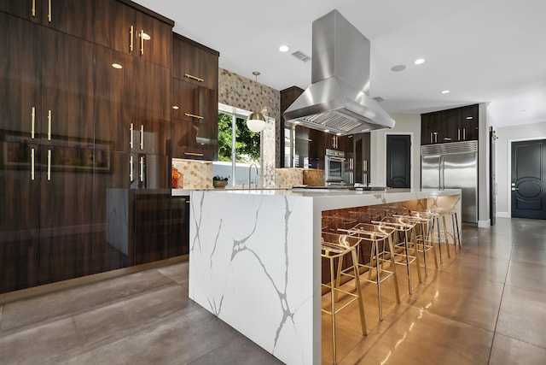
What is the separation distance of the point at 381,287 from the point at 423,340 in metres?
0.79

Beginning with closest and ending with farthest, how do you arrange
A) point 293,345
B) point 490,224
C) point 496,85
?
point 293,345 < point 496,85 < point 490,224

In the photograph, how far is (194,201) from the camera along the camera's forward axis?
2129 mm

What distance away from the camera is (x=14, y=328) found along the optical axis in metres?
1.71

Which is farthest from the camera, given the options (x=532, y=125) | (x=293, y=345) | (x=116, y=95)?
(x=532, y=125)

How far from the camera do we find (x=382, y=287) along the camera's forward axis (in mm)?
2355

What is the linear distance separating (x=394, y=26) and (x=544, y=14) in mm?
1504

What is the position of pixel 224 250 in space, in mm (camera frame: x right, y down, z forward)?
(-333, 466, 1794)

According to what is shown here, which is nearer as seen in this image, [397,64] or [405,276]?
[405,276]

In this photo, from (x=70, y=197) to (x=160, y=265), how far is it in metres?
1.21

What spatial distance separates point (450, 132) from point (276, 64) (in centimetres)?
469

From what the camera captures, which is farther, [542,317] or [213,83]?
[213,83]

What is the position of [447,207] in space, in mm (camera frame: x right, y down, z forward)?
(2698, 383, 4012)

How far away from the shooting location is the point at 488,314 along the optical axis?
1869 millimetres

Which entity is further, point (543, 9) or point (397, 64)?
point (397, 64)

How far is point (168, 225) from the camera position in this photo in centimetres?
301

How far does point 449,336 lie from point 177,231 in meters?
2.72

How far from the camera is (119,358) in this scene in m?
1.41

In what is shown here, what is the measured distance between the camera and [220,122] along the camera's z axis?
14.9 feet

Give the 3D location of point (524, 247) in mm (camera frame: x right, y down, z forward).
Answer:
(3747, 967, 3869)

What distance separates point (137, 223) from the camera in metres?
2.73

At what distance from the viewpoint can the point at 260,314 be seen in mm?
1510

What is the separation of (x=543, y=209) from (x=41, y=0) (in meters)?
10.6
